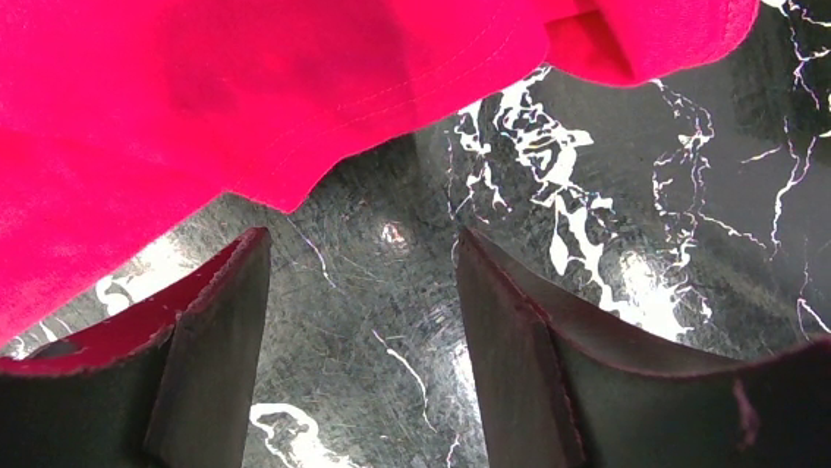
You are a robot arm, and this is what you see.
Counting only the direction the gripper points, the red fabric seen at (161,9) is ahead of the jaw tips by 2.5 cm.
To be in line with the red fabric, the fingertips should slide 4.3 cm to the left.
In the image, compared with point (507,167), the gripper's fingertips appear lower.
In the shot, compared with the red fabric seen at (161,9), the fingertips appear lower.
